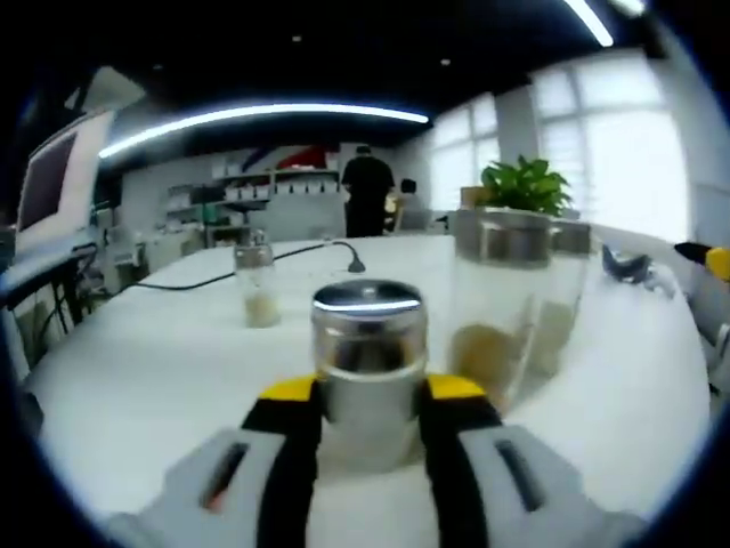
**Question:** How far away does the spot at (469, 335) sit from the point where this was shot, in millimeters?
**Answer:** 107 mm

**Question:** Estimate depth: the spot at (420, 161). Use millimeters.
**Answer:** 4363 mm

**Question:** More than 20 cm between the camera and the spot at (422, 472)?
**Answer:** no

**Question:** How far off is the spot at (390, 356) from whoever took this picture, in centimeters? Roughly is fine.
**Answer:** 8 cm

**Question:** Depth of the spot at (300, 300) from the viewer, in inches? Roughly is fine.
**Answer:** 13 in

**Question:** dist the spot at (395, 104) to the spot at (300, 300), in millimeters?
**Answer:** 4180 mm

